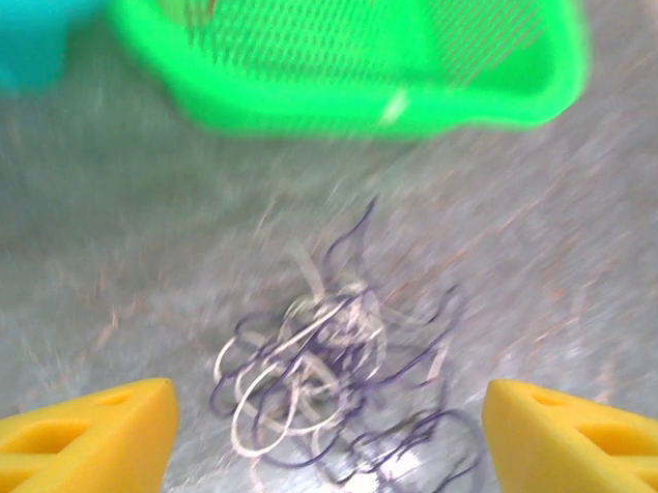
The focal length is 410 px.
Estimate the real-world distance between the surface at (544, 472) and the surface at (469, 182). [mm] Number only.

275

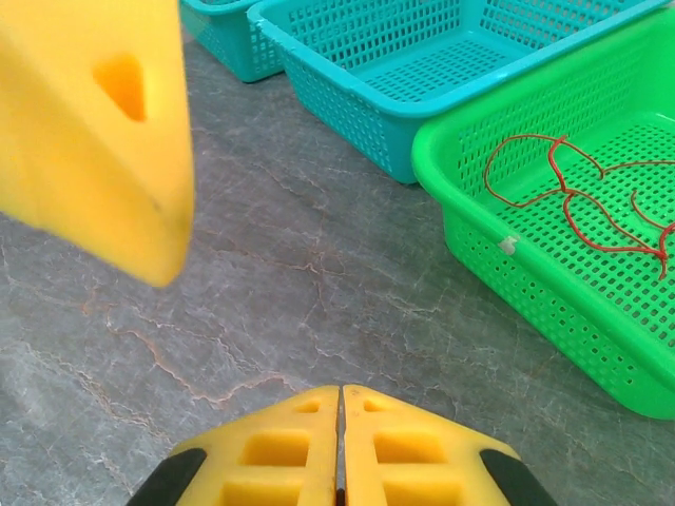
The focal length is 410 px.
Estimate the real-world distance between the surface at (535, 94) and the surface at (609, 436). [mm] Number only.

251

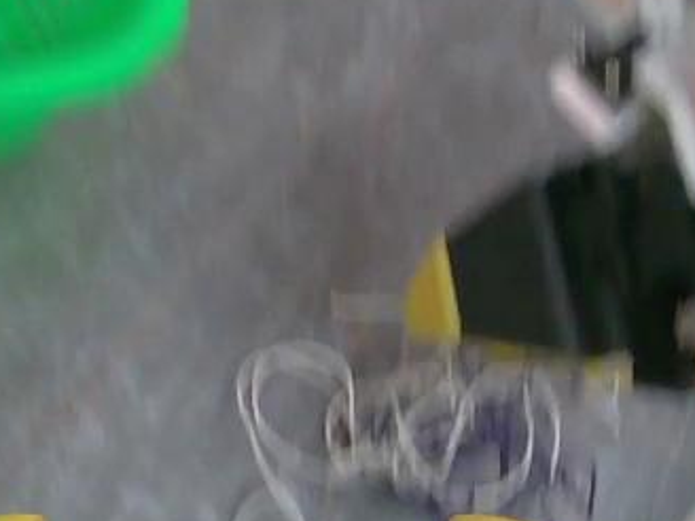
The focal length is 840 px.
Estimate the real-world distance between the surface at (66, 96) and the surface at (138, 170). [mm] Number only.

115

